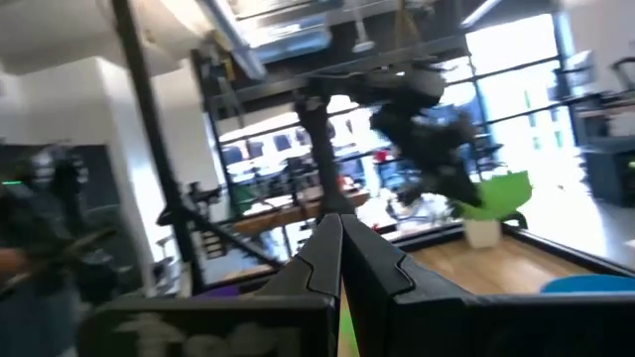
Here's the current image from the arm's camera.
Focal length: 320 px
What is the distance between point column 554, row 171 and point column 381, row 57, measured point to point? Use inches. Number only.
108

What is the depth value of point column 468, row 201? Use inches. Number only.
19

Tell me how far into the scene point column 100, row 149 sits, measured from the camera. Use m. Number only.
3.36

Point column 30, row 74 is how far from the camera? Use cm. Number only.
331

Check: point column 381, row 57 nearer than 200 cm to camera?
No.

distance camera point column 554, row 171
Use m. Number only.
4.18

